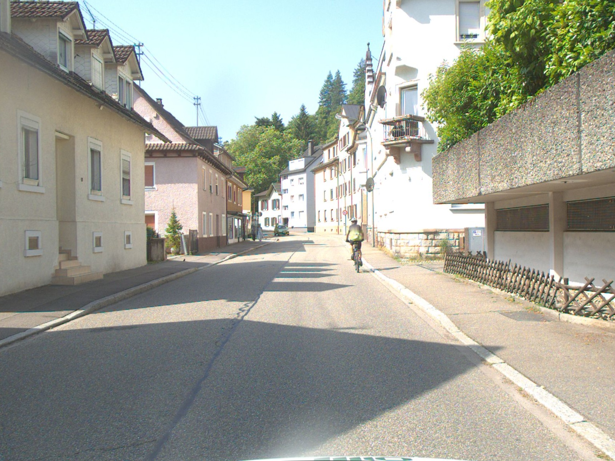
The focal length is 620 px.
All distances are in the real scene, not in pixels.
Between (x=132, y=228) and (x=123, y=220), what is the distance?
87 centimetres

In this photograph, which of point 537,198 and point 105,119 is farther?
point 105,119

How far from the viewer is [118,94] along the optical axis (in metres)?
22.0

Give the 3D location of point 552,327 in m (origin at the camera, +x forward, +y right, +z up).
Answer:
(8.88, 3.55, -1.34)

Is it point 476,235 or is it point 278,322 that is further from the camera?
point 476,235

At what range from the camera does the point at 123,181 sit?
22470mm

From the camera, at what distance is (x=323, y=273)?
20.7 metres

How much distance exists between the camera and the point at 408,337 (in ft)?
28.3

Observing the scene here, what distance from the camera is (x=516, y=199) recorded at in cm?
1594

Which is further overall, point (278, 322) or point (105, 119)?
point (105, 119)

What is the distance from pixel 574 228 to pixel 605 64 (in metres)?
5.97

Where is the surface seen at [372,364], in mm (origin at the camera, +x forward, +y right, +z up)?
(6948, 728, -1438)

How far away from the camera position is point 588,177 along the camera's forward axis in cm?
934

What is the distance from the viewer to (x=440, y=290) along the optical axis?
44.8ft

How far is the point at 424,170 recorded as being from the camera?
25.9 meters

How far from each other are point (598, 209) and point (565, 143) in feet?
11.6

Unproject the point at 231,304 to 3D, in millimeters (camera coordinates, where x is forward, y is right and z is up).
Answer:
(12753, -1552, -1431)

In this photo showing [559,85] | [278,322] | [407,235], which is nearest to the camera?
[559,85]

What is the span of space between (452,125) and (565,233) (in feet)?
13.2

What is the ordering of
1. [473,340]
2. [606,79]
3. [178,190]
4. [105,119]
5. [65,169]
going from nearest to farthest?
1. [606,79]
2. [473,340]
3. [65,169]
4. [105,119]
5. [178,190]

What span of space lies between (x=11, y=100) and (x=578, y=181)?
1229 cm

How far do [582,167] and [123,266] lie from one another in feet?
57.1

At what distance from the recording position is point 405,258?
2663 cm
